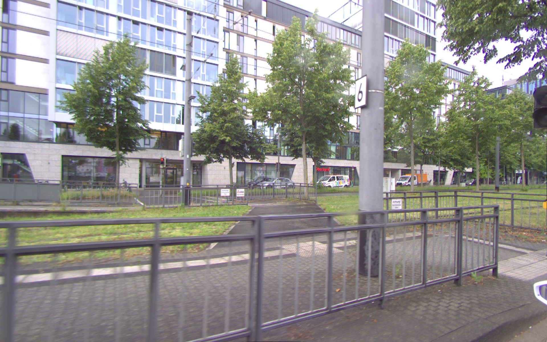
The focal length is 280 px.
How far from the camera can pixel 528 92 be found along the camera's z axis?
16.8 ft

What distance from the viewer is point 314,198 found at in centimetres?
1528

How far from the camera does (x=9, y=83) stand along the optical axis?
28.8m

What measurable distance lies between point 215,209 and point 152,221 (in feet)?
9.44

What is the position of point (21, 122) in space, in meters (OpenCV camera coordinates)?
(-26.76, -5.14, 29.58)

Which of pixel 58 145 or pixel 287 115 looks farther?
pixel 58 145

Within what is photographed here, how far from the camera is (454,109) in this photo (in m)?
26.8

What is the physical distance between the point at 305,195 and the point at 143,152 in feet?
86.2

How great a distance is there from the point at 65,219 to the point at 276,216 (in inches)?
237

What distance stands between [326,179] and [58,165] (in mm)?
30682

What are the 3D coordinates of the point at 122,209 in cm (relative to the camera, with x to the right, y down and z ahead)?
(-540, 122, 988)

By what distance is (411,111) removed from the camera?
64.2ft

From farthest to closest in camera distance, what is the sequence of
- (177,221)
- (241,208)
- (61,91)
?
(61,91)
(241,208)
(177,221)

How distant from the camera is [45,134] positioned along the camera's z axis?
100 feet

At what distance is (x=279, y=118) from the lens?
1904 cm

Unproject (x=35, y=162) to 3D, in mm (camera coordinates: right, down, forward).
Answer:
(-25563, -1072, 29849)

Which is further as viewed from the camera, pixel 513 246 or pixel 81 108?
pixel 81 108

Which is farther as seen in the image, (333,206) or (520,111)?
(520,111)

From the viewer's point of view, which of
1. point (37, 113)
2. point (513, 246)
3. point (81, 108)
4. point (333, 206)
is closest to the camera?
point (513, 246)

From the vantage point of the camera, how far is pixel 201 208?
10.8 metres

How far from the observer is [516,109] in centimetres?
3093

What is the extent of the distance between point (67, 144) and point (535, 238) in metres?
38.5

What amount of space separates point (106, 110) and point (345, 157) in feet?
131
